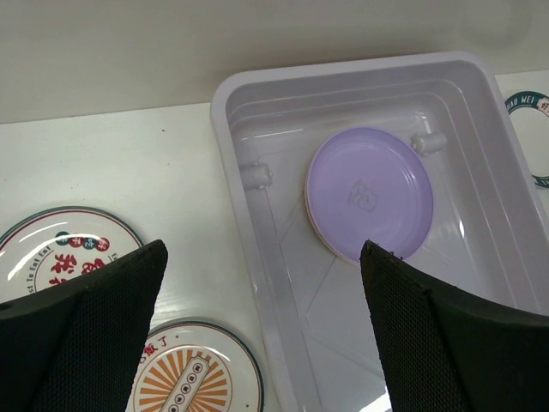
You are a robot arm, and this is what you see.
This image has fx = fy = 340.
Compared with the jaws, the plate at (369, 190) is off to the right.
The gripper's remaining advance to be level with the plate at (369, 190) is 255 mm.
